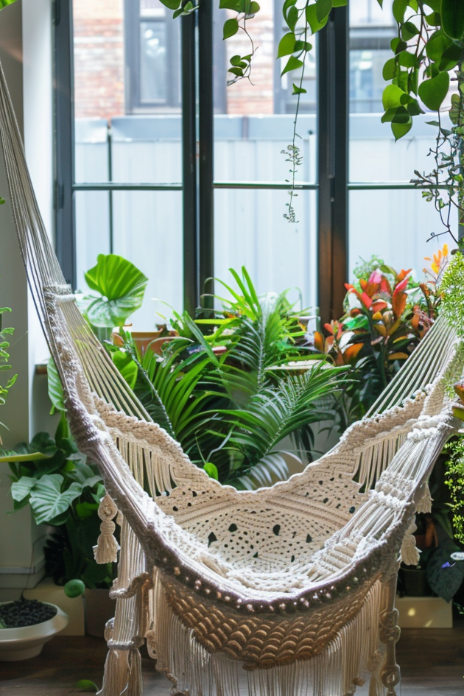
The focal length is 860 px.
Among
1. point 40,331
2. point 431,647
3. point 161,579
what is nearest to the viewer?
point 161,579

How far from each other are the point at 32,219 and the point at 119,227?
1.25 metres

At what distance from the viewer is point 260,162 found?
2978 millimetres

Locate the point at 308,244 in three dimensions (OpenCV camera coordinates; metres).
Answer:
(0.27, -0.36, 3.00)

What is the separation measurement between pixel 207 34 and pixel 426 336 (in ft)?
4.90

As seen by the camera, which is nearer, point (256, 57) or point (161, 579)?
point (161, 579)

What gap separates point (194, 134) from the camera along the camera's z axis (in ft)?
9.70

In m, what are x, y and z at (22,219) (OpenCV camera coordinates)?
(-0.43, -0.26, 1.77)

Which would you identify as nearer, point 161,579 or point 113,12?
point 161,579

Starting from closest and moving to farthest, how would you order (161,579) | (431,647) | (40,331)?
1. (161,579)
2. (431,647)
3. (40,331)

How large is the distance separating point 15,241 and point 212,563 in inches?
50.3

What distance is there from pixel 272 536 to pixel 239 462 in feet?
1.73

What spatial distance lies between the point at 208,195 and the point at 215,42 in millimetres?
534

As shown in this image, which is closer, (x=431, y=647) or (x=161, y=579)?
(x=161, y=579)

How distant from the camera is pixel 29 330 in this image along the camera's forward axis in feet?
8.92

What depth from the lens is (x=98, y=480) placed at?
8.33 feet

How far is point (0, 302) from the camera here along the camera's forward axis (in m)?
2.74

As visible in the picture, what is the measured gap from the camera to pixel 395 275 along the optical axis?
2841mm

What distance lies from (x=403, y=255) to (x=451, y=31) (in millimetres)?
2203

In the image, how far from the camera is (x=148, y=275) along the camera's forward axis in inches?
119

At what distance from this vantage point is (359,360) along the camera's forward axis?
2.70m

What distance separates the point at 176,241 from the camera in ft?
9.85

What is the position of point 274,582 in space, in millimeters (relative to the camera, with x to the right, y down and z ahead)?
(95, 528, 1936)
